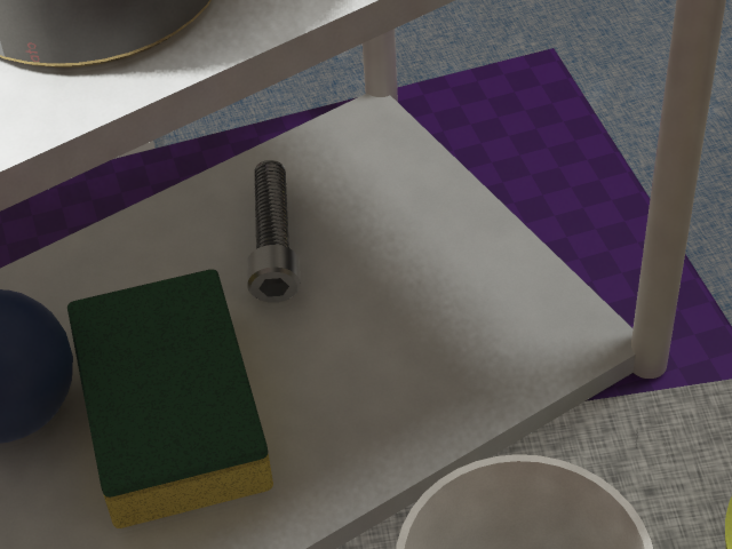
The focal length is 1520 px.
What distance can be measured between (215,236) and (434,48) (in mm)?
1126

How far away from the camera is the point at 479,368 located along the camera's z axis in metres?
0.688

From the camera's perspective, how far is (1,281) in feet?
2.416

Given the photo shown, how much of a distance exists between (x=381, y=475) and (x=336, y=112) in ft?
0.759

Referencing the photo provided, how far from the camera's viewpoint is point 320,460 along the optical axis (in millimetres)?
658

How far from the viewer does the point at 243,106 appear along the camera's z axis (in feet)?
5.848

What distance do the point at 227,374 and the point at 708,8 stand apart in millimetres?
254

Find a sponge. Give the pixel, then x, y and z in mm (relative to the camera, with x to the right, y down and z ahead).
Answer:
(167, 399), at (-84, 53, 646)

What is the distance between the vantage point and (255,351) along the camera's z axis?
70.0cm

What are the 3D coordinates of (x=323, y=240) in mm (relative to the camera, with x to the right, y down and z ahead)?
(-21, -16, 745)

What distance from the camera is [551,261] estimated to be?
0.729m

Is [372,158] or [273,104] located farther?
[273,104]

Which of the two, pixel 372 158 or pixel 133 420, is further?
pixel 372 158

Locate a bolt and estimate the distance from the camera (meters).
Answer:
(272, 239), 0.719 meters

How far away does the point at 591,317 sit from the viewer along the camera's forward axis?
0.704m

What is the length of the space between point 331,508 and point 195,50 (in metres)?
0.262

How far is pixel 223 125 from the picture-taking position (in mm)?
1763

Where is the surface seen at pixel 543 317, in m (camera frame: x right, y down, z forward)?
(0.082, 0.020, 0.706)
